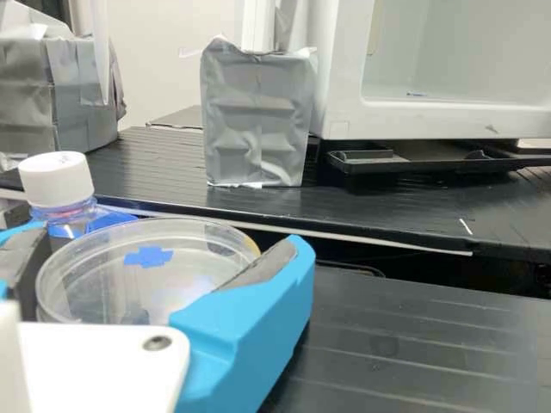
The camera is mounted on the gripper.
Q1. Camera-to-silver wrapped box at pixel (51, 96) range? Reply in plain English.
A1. Somewhere near 36 cm.

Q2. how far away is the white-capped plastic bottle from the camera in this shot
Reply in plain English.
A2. I'd estimate 24 cm.

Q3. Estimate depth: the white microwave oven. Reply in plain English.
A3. Close to 67 cm.

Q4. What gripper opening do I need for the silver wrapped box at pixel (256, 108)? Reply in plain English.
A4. roughly 9 cm

